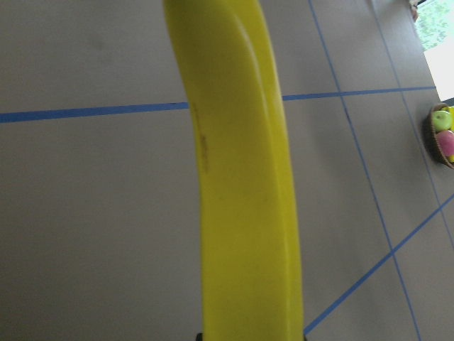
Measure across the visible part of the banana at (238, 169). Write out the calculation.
Real span ≈ 3.6 cm
Opposite edges: (199, 174), (290, 163)
Span in the image = √((290 − 199)² + (174 − 163)²) = 92 px
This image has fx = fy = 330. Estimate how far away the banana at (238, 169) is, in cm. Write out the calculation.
Depth = focal length × real span / span in the image = 330 × 3.6 / 92 = 12.9 cm
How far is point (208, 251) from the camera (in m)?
0.131
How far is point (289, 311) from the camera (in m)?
0.123
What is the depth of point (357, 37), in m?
0.927
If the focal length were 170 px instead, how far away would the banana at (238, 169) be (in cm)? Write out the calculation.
Depth = focal length × real span / span in the image = 170 × 3.6 / 92 = 6.7 cm
